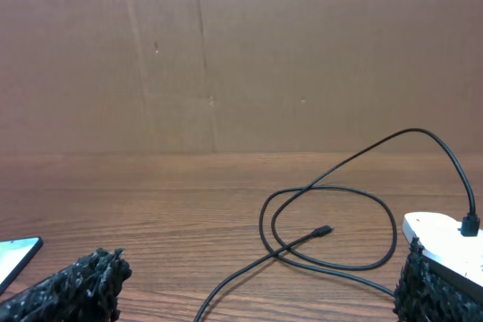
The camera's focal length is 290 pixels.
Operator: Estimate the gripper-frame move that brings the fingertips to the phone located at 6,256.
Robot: Left: 0.329 m, down: 0.193 m, forward: 0.209 m.
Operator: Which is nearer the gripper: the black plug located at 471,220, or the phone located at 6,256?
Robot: The black plug.
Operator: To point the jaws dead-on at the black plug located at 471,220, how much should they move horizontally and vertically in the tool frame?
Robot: Right: 0.202 m, down: 0.099 m.
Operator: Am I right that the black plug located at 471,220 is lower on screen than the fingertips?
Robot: No.
